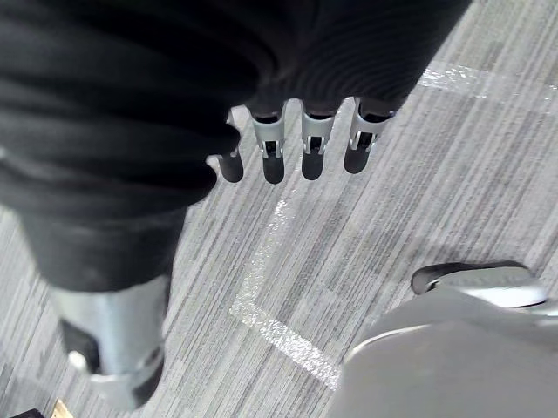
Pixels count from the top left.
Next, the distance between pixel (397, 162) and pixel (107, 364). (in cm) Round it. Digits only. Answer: 58
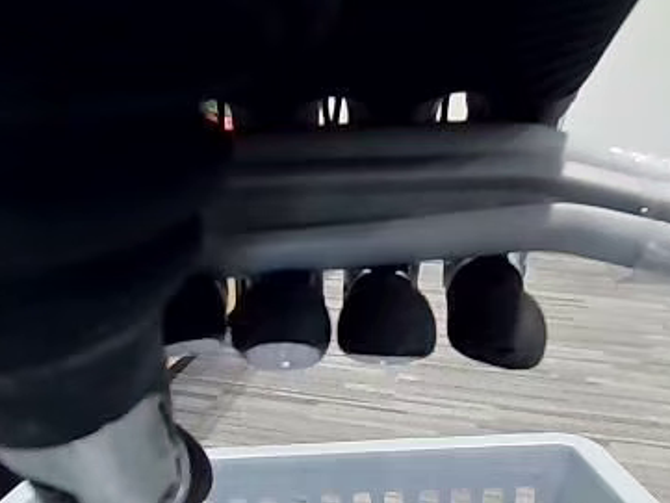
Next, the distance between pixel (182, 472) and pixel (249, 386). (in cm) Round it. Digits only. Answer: 175
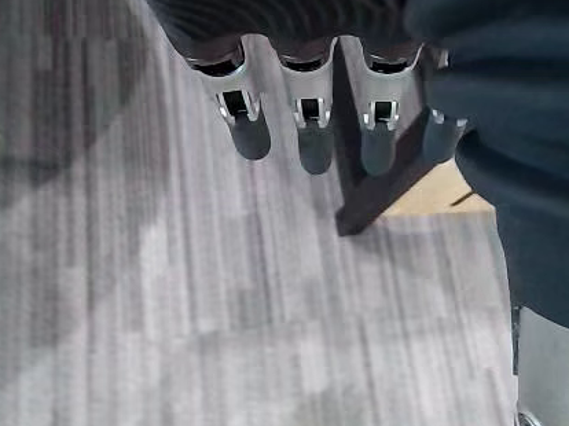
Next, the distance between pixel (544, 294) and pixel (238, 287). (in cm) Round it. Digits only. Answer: 57
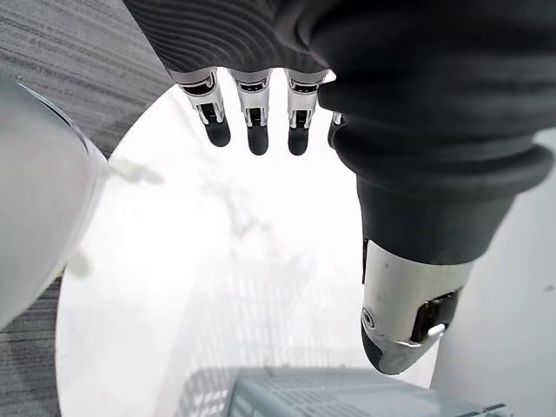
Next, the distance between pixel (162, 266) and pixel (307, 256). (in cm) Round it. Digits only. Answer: 20
